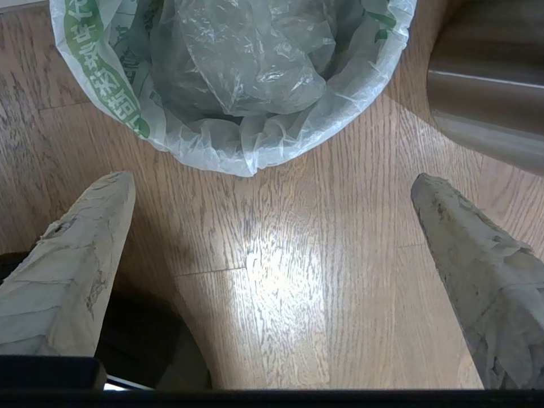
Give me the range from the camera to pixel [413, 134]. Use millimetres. 566 mm.
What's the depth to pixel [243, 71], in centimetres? 23.1 cm.
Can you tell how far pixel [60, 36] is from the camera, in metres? 0.197 m.
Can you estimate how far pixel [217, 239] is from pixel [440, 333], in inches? 18.3 in.
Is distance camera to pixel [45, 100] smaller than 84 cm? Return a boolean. True
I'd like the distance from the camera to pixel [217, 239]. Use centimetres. 60.9 cm.
